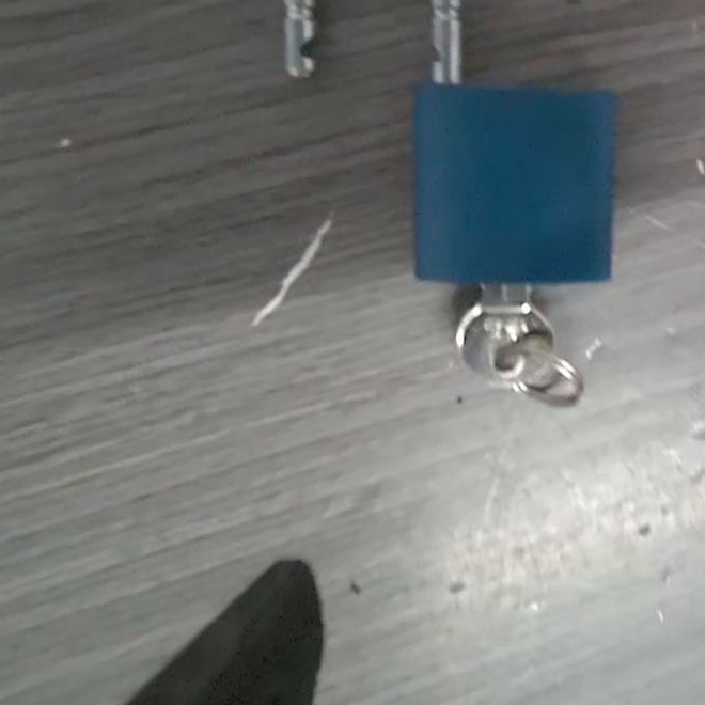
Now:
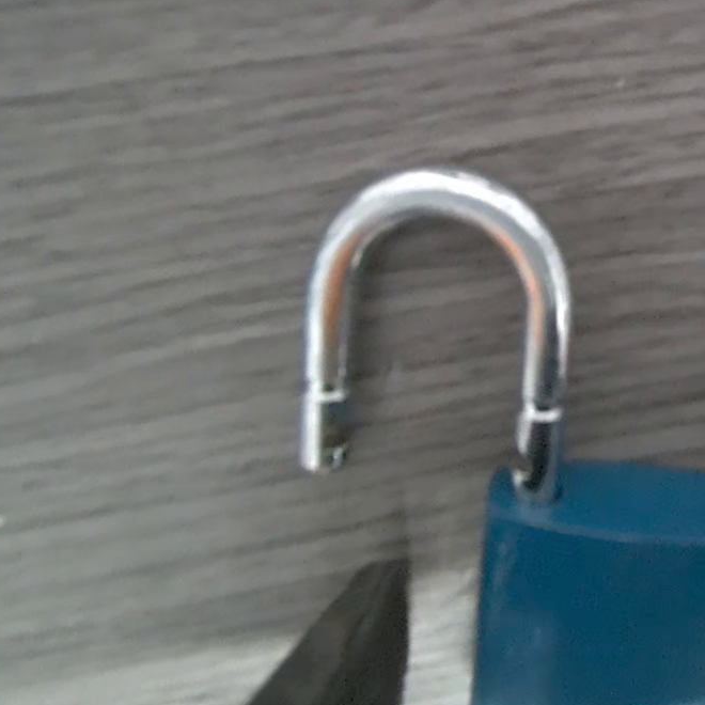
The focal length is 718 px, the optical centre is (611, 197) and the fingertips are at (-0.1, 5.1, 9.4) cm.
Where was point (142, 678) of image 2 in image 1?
[177, 266]
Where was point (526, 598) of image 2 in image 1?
[442, 138]
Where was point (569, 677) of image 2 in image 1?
[479, 192]
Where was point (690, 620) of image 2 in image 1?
[558, 146]
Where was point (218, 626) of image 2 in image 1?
[230, 222]
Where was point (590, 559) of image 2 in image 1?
[486, 105]
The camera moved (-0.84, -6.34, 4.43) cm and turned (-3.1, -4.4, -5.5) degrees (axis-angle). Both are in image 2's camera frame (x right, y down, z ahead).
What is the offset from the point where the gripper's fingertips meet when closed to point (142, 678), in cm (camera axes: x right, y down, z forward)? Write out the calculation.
Match in image 1: (177, 266)
Lens distortion: small
With the camera's turn undone = (177, 266) rotated by (3.1, 4.4, 5.5) degrees = (247, 187)
Shift in y = 187 - 678 = -491 px
Pixels from centre = 187 - 197 = -10 px
Depth = (focal length · move down - pixels from centre · move ahead) / shift = (718 · (-6.34) - (-10) · 4.43) / (-491) = (-4552.12 - (-44.3)) / (-491) = -4507.82 / (-491) = 9.2 cm
Right of the camera ≈ -6.0 cm
Down from the camera ≈ 5.8 cm
From the fingertips = (right, down, depth) - fingertips = (-6.0, 5.8, 9.2) - (-0.1, 5.1, 9.4) = (-5.9, 0.7, -0.2) cm
Between the fingers? no
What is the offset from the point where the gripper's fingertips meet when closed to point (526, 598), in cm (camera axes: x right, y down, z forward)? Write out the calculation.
Match in image 1: (442, 138)
Lens distortion: small
With the camera's turn undone = (442, 138) rotated by (3.1, 4.4, 5.5) degrees = (506, 87)
Shift in y = 87 - 598 = -511 px
Pixels from centre = 87 - 197 = -110 px
Depth = (focal length · move down - pixels from centre · move ahead) / shift = (718 · (-6.34) - (-110) · 4.43) / (-511) = (-4552.12 - (-487.3)) / (-511) = -4064.82 / (-511) = 8.0 cm
Right of the camera ≈ -1.0 cm
Down from the camera ≈ 4.2 cm
From the fingertips = (right, down, depth) - fingertips = (-1.0, 4.2, 8.0) - (-0.1, 5.1, 9.4) = (-0.9, -0.9, -1.4) cm
Between the fingers? maybe
